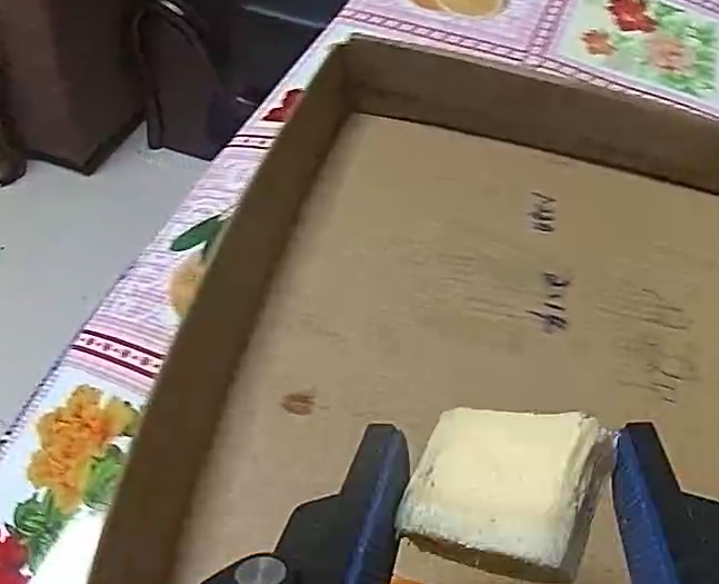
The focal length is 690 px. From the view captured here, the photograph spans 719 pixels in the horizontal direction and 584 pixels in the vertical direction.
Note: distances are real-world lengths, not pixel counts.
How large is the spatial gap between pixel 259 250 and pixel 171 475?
88 millimetres

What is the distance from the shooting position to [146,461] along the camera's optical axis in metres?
0.178

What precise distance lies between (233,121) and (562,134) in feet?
3.687

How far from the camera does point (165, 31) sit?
1256mm

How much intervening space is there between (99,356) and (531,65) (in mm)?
263

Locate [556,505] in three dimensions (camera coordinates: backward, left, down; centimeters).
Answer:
(-9.9, -2.9, 3.3)

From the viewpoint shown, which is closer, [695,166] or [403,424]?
[403,424]

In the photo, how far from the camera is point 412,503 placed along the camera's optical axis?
11.0 centimetres

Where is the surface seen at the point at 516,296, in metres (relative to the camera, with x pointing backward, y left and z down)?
(-0.250, -0.058, 0.002)

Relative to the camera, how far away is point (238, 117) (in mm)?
1316

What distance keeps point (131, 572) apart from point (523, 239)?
19.0cm

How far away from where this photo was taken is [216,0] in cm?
115.1

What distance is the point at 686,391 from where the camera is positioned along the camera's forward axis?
226 millimetres

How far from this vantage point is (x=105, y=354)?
0.238 m

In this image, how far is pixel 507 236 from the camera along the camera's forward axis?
269 millimetres

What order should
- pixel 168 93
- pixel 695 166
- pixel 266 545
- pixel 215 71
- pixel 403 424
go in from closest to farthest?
pixel 266 545, pixel 403 424, pixel 695 166, pixel 215 71, pixel 168 93

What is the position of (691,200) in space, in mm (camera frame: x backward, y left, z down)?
(-289, -153, -42)

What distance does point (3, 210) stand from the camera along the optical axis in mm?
1379

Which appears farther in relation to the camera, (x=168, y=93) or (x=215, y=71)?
(x=168, y=93)

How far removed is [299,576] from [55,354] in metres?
1.215

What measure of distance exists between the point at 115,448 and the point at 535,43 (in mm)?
301

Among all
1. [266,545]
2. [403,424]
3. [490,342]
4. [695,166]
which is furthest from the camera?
[695,166]

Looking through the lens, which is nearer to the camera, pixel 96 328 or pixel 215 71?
pixel 96 328
